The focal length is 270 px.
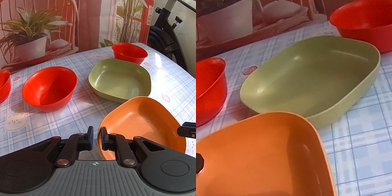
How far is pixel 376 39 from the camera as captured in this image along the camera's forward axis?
311mm

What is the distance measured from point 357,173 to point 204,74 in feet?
0.921

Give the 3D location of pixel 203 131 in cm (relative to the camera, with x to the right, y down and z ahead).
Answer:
(-12.0, 4.0, 34.4)

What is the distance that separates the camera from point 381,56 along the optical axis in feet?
1.103

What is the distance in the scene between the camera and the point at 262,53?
0.464 metres

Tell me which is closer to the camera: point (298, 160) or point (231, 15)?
point (298, 160)

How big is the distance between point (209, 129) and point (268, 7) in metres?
0.360

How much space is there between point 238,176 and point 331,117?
0.100 m

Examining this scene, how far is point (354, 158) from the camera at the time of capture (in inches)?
9.00

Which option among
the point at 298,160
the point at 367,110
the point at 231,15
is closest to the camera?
the point at 298,160

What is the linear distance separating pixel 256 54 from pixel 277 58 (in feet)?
0.400

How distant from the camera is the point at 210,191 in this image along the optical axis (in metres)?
0.216

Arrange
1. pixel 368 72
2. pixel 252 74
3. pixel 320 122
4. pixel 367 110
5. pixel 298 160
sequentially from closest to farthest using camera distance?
pixel 298 160
pixel 320 122
pixel 367 110
pixel 368 72
pixel 252 74

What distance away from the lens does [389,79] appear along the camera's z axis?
0.971 ft

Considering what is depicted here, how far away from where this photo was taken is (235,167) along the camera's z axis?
0.224 metres

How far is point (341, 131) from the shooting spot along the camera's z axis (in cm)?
25.9

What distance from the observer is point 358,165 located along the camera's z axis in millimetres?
222

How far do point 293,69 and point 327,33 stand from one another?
0.408ft

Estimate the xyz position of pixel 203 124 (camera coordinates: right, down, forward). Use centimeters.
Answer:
(-12.3, 3.1, 35.1)

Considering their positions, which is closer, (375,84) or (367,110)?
(367,110)

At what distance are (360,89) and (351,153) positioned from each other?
63mm

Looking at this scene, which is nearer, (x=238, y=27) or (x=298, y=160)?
(x=298, y=160)

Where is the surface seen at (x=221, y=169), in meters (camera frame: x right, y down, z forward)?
(-0.064, 0.059, 0.225)
